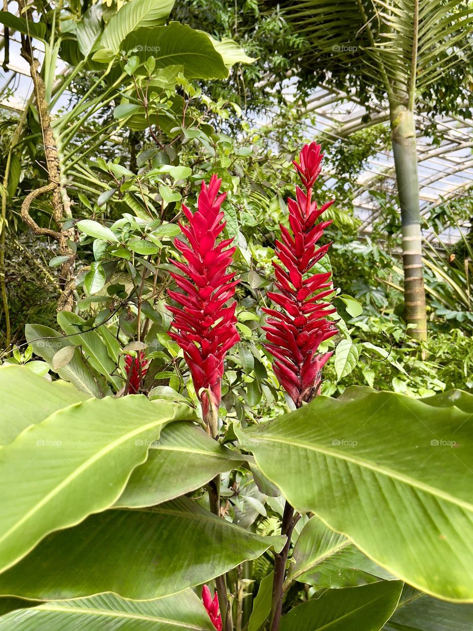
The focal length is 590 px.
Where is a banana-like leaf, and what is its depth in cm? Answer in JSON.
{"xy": [177, 466], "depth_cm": 64.0}
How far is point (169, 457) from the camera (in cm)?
65.2
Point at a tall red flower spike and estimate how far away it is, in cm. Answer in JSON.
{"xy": [301, 290], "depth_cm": 74.8}
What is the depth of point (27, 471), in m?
0.54
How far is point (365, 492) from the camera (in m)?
0.60
